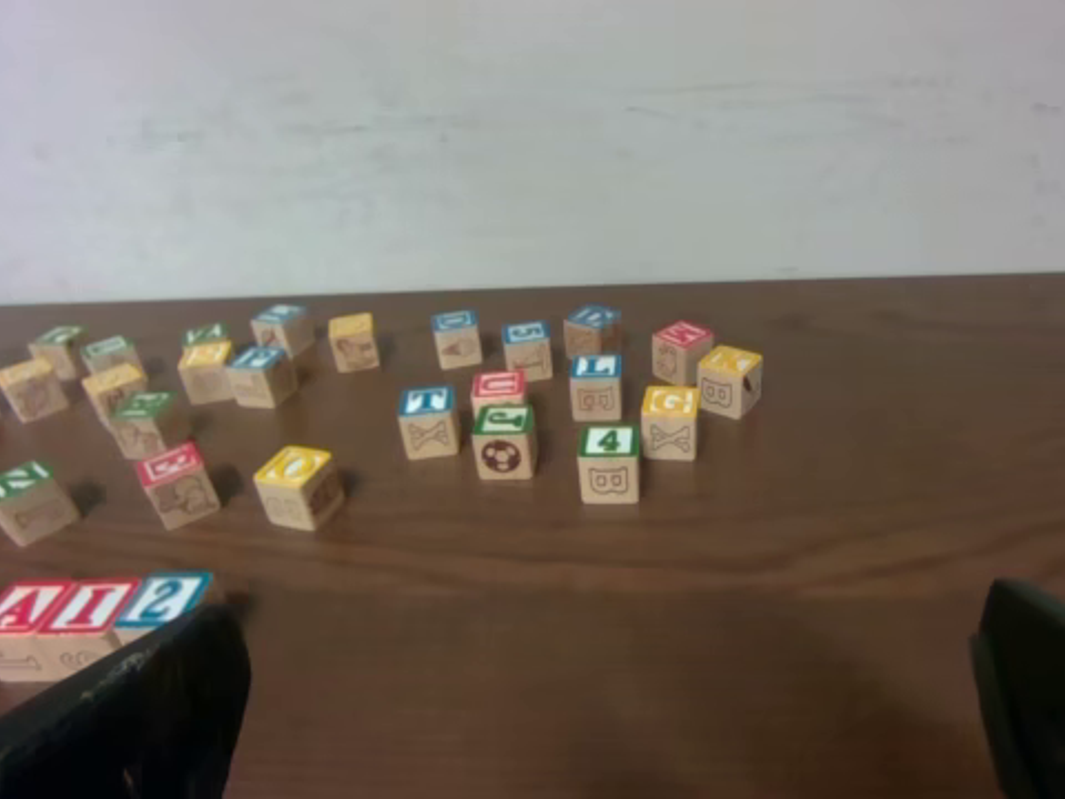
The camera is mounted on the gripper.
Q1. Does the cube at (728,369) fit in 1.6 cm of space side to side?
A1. no

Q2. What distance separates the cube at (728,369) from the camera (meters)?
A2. 0.426 m

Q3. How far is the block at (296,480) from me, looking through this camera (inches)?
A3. 14.2 in

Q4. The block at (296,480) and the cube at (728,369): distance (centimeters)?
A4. 24.5 cm

